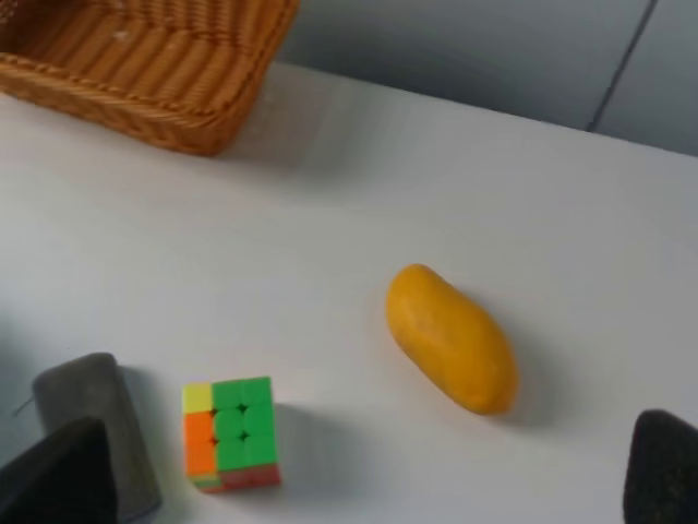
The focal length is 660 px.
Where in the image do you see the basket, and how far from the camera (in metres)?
(164, 115), 0.476 metres

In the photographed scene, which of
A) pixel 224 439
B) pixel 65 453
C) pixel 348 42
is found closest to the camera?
pixel 65 453

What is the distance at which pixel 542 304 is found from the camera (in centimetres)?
51.7

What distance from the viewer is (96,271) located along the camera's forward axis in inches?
19.79

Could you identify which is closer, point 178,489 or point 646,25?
point 178,489

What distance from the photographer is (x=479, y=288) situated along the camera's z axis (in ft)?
1.70

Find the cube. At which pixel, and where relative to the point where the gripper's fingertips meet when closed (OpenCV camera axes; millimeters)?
[229, 431], offset (-75, 70, 277)

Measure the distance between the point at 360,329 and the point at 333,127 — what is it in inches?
7.42

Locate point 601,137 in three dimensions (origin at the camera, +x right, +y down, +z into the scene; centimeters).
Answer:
(22.2, -11.2, 59.6)

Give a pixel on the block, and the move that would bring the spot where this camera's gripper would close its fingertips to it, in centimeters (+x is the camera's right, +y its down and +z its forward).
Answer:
(109, 415), offset (-15.8, 6.8, 31.0)

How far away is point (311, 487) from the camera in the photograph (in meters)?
0.44

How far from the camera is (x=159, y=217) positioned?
0.53m

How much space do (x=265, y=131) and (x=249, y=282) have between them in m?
0.14

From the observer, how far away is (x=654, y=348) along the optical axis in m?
0.51

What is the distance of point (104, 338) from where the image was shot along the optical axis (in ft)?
1.58

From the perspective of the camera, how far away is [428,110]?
0.59 metres

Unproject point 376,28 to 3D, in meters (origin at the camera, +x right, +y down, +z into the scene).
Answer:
(0.025, -0.227, 0.648)

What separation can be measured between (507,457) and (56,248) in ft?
1.20

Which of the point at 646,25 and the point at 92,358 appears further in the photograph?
the point at 646,25

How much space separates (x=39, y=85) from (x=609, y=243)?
459mm
